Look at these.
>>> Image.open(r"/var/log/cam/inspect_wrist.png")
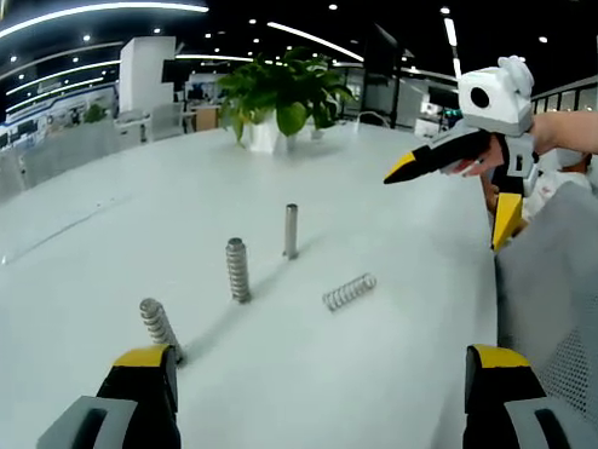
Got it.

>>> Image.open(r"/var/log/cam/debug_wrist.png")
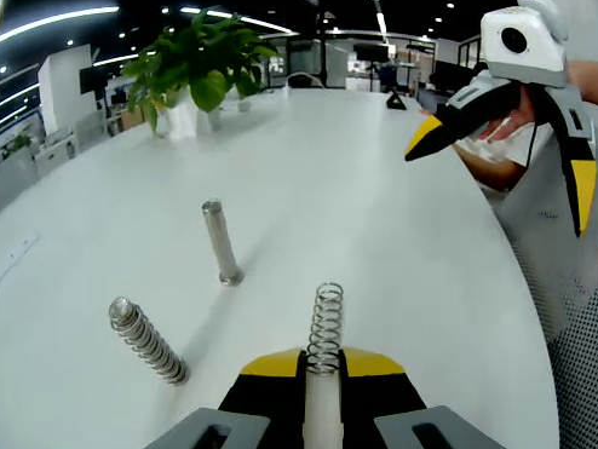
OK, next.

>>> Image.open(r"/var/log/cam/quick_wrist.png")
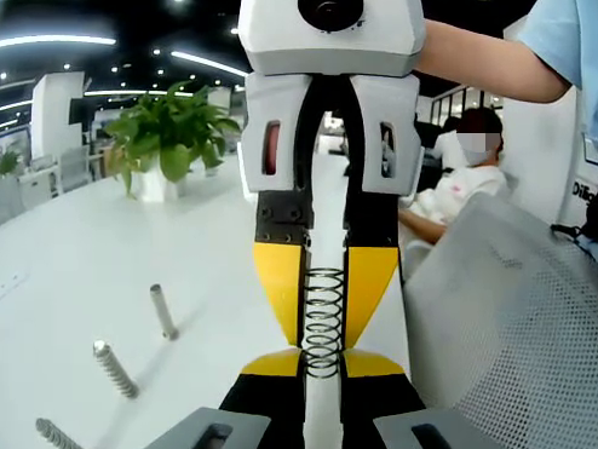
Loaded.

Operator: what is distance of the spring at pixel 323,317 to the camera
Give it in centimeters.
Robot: 11.0
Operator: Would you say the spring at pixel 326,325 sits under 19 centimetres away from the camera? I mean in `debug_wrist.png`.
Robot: Yes.
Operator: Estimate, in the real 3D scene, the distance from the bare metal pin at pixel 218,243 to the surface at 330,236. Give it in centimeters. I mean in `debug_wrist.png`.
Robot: 9.3
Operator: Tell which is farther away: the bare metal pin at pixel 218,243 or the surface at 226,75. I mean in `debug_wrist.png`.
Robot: surface at 226,75
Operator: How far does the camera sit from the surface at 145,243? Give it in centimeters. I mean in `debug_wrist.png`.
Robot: 20.9
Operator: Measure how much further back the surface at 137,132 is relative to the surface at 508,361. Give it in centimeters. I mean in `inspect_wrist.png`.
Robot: 243.9
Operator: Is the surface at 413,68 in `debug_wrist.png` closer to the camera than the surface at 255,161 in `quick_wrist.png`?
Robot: No.
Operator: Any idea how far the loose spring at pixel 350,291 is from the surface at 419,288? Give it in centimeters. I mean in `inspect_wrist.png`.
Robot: 7.5
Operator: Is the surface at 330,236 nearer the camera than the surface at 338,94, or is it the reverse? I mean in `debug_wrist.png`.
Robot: surface at 330,236
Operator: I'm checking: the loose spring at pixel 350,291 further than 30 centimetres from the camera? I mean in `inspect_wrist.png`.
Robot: No.
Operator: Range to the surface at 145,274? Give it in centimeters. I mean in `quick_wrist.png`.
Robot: 30.5
